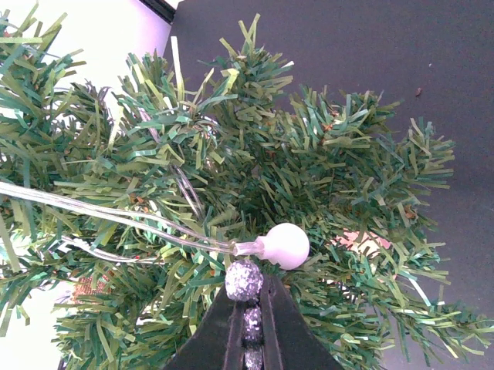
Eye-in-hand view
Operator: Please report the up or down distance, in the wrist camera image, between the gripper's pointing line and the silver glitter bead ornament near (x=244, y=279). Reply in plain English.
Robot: Just 0.02 m up.
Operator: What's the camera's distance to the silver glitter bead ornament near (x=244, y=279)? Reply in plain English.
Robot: Roughly 0.07 m from the viewpoint.
